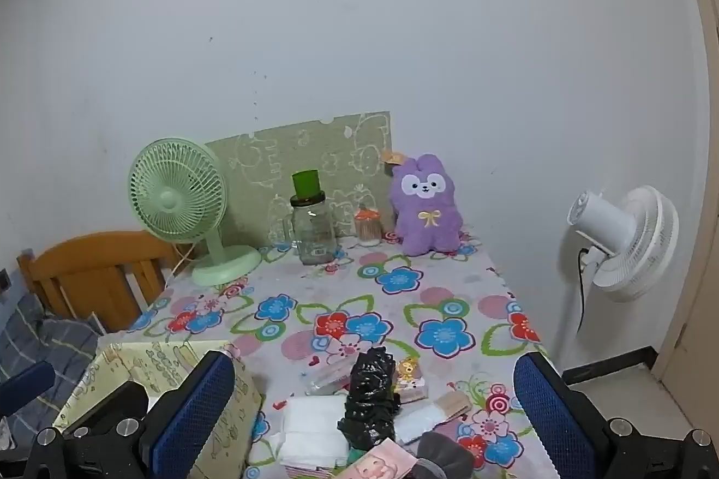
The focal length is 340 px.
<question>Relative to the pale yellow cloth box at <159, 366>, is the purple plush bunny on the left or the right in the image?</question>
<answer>Right</answer>
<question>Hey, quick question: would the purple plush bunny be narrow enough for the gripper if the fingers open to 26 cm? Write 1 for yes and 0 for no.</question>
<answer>1</answer>
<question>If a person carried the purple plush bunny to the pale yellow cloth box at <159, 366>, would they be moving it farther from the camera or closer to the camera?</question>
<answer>Closer</answer>
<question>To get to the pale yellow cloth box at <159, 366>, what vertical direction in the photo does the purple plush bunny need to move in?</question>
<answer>Down</answer>
